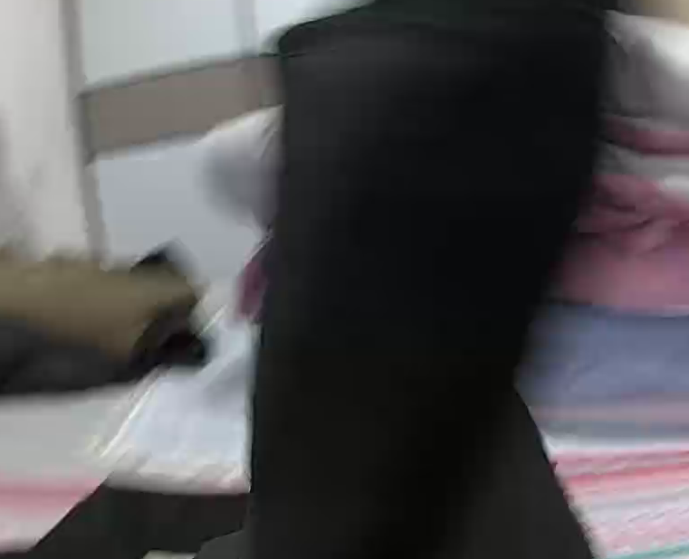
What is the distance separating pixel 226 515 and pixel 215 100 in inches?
76.00

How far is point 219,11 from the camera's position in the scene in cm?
205.2

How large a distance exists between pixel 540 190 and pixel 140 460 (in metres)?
0.627

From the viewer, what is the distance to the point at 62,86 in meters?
1.989

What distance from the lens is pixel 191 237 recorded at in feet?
7.133

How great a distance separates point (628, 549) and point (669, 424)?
0.229 m

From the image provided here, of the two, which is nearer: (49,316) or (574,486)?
(574,486)

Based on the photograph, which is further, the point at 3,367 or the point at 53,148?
the point at 53,148

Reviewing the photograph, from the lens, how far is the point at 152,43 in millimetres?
2064

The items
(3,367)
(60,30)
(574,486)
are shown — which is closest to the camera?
(574,486)

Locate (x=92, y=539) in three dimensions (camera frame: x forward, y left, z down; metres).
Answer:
(0.426, 0.226, 0.233)

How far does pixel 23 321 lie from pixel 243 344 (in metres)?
0.393

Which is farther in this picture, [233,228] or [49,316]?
[233,228]

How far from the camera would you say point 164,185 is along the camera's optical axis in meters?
2.152

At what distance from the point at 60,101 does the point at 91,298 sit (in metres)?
1.511

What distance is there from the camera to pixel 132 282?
0.935m

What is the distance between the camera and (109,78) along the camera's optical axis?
6.811ft

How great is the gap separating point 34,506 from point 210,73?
1945mm

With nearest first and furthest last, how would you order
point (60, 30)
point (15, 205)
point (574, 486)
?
point (574, 486) < point (15, 205) < point (60, 30)

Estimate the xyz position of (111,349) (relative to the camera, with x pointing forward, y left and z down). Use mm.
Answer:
(844, 377, 110)

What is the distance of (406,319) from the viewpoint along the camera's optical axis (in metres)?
0.053

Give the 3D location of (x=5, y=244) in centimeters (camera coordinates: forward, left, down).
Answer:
(134.4, 93.6, -11.7)

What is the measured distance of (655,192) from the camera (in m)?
0.530
